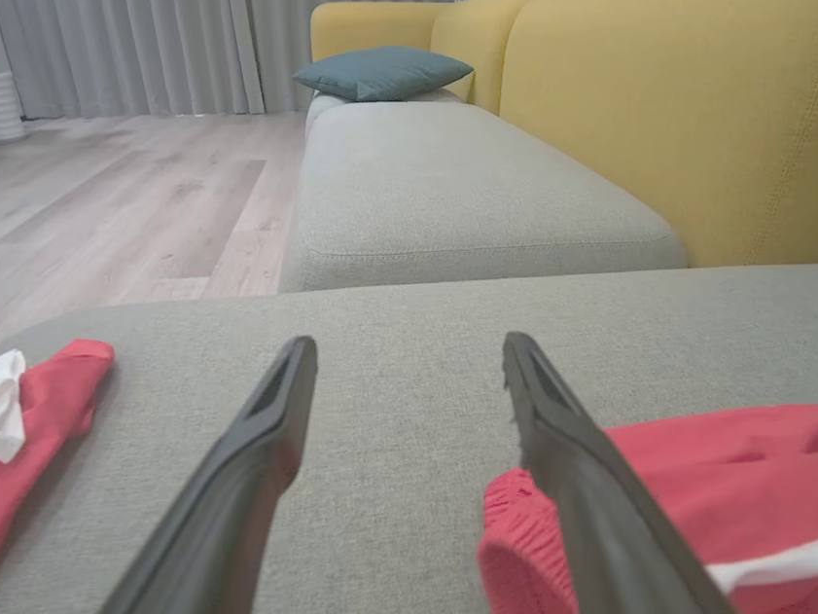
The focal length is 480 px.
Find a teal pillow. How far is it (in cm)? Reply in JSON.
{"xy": [383, 74], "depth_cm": 156.6}
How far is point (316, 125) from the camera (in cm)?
133.6
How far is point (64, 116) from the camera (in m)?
3.326
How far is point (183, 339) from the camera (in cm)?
36.5
